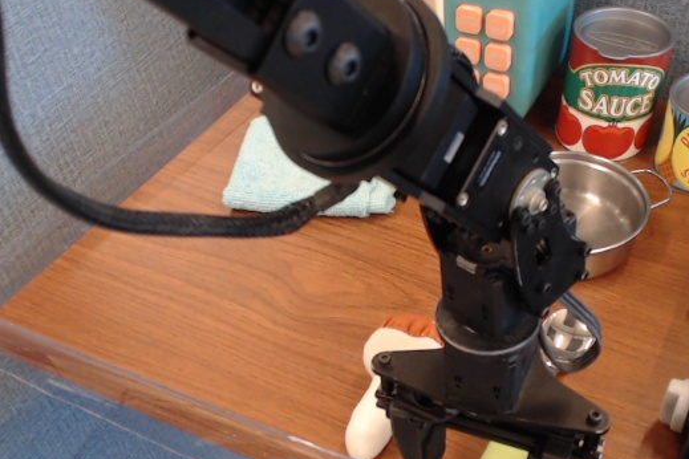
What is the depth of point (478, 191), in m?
0.226
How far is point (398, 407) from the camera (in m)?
0.349
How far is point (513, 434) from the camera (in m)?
0.340
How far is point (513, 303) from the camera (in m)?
0.285
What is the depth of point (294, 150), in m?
0.199
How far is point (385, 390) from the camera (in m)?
0.359
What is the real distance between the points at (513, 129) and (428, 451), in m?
0.186
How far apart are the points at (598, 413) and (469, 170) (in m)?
0.141
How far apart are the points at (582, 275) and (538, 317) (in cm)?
2.6
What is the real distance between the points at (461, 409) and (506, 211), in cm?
11.4
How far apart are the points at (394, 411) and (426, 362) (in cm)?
2.5
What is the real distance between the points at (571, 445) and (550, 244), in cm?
10.0
